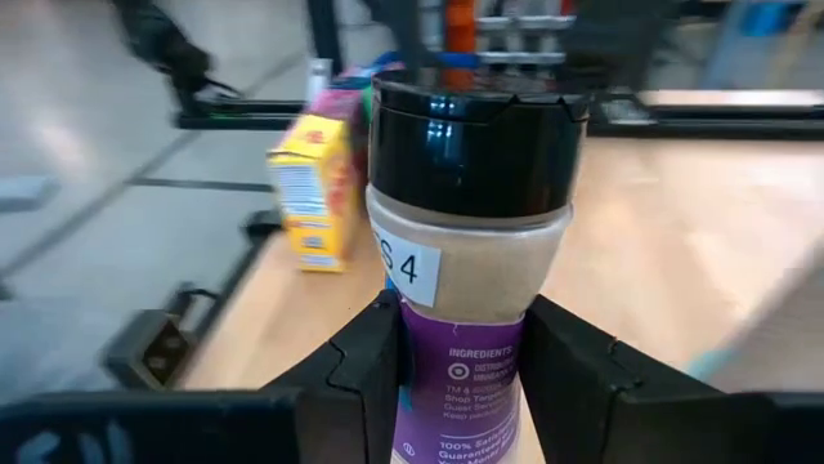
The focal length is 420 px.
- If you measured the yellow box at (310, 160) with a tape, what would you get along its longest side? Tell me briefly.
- 14.2 cm, roughly.
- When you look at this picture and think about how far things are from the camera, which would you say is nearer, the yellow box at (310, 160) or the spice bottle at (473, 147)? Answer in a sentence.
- Pretty sure it's the spice bottle.
